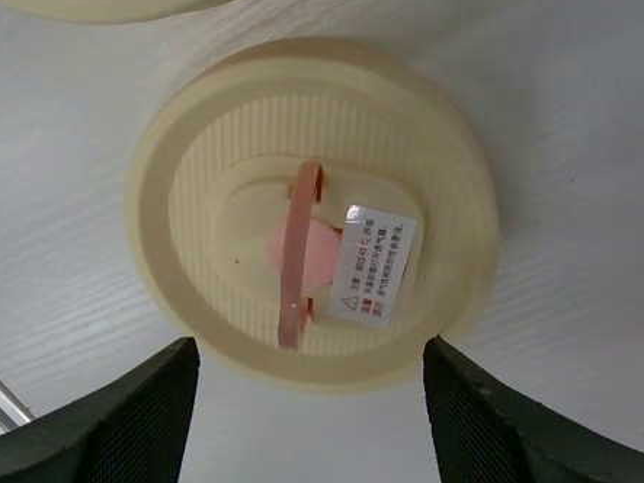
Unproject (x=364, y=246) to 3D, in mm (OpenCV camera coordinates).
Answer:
(12, 2, 167)

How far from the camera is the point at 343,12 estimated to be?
0.16 meters

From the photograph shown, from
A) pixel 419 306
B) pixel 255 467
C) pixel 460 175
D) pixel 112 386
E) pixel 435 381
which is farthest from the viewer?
pixel 255 467

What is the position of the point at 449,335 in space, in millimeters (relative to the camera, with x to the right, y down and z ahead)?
(40, 30, 179)

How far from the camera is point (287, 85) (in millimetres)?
152

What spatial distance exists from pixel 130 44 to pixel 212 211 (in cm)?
5.5

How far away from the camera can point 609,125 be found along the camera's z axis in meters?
0.16

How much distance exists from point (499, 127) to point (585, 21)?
3.3cm

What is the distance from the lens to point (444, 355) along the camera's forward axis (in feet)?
0.42

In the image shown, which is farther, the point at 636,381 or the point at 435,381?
the point at 636,381

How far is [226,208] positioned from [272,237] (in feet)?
0.06

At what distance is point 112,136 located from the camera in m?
0.19

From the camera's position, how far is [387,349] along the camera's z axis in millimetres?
189

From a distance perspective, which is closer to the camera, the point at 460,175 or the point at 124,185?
the point at 460,175

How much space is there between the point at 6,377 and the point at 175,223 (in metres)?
0.14

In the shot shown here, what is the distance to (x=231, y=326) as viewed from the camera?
0.20 meters

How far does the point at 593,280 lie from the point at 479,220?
0.05m

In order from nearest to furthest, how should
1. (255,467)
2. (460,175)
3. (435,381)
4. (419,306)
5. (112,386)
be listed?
(112,386) < (435,381) < (460,175) < (419,306) < (255,467)

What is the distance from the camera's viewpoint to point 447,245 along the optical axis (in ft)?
0.54

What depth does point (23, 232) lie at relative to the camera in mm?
214

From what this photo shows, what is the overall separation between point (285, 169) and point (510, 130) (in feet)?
0.21

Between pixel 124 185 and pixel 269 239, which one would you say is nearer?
pixel 269 239

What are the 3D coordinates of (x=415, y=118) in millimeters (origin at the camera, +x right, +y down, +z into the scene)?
(24, -32, 149)
